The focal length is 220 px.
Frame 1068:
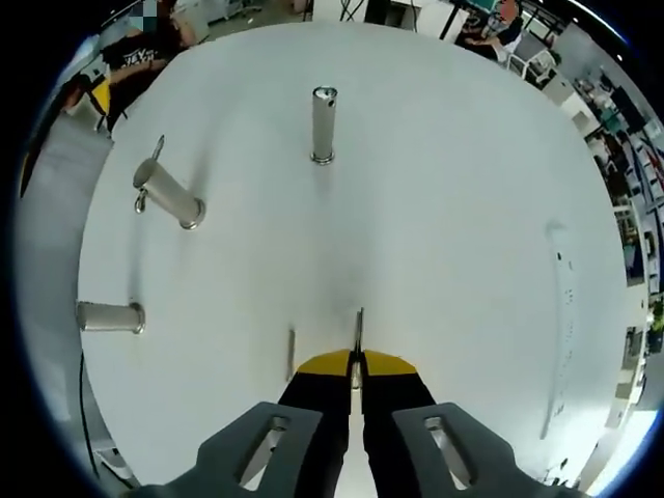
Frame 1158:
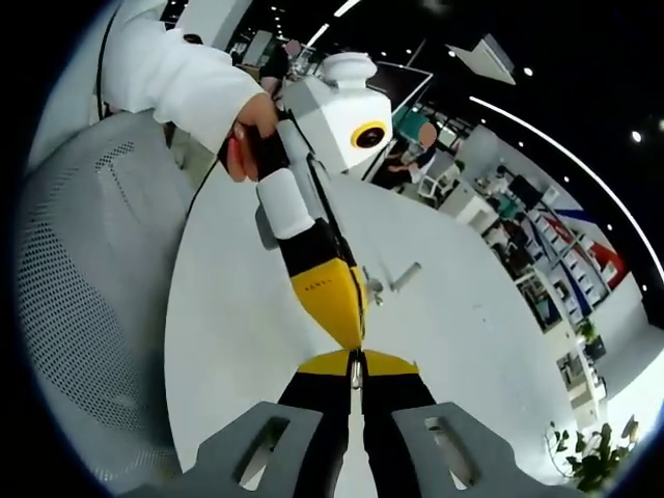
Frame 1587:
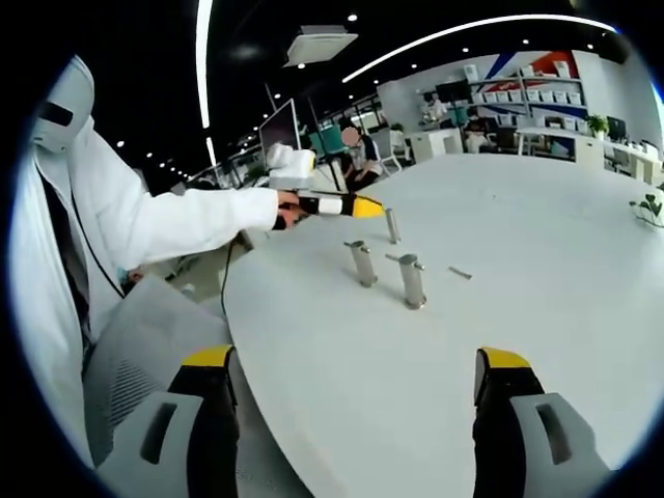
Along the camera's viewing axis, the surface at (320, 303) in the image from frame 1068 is 14 cm out.
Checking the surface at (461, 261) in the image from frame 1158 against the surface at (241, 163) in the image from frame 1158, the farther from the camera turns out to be the surface at (461, 261) in the image from frame 1158.
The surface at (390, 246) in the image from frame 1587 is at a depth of 39 cm.
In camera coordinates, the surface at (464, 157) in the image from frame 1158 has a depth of 445 cm.
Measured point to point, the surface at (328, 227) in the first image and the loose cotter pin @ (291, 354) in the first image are 9 cm apart.
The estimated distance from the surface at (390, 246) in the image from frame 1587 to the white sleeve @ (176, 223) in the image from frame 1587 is 34 cm.
